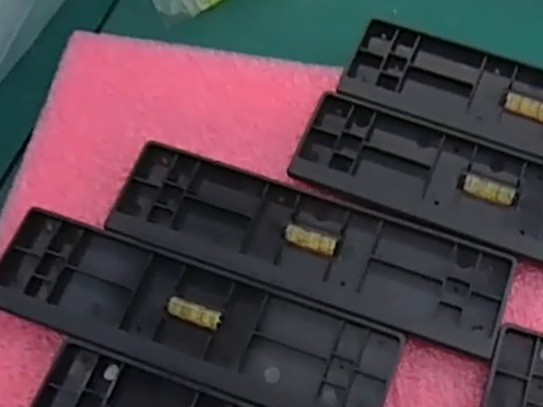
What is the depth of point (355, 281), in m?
0.28
